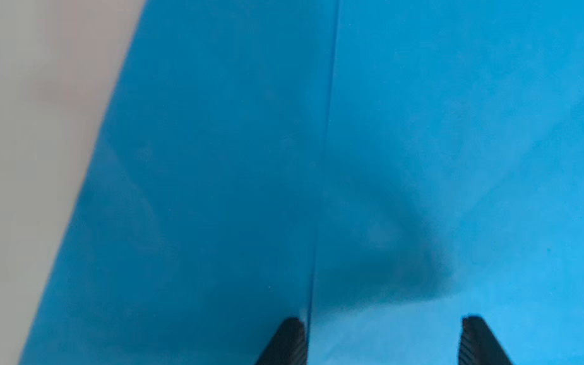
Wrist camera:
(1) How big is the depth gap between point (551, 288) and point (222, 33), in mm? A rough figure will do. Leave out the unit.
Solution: 27
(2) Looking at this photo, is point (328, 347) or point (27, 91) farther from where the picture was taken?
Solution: point (328, 347)
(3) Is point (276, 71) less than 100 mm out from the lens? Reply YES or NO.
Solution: YES
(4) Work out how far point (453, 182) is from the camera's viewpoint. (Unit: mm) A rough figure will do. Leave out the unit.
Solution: 96
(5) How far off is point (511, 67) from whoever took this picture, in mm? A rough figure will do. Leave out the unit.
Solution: 88
